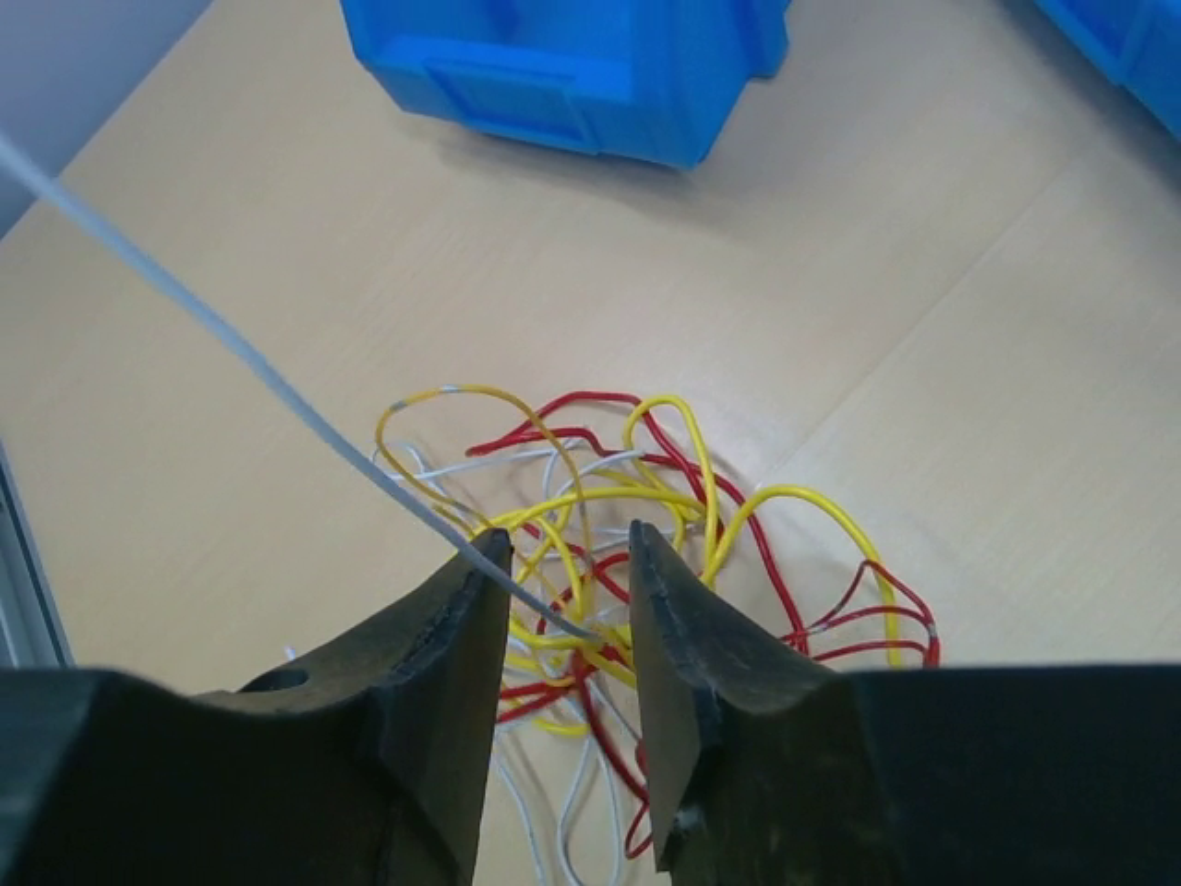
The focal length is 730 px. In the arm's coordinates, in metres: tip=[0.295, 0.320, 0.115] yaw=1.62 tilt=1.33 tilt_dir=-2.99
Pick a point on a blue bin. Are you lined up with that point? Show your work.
Blue bin: at (630, 78)
Spot straight below the gripper: (689, 622)
Offset right in the image ≈ 0.011 m (measured in the arm's xy plane; from this camera angle, the point appears left of the landing spot)
Offset up in the image ≈ 0.158 m
Image right, in the arm's axes = (cos(yaw), sin(yaw)) = (cos(1.62), sin(1.62)) = (-0.049, 0.999)
Image up, in the arm's axes = (-sin(yaw), cos(yaw)) = (-0.999, -0.049)
Move = offset right * image right + offset up * image up = 0.011 * (-0.049, 0.999) + 0.158 * (-0.999, -0.049) = (-0.158, 0.003) m
New position = tip + move = (0.295, 0.320) + (-0.158, 0.003) = (0.137, 0.323) m
Distance to move = sqrt((-0.158)^2 + 0.003^2) = 0.158 m
Lined up (within 0.02 m)? 0.158 >= 0.02, so no
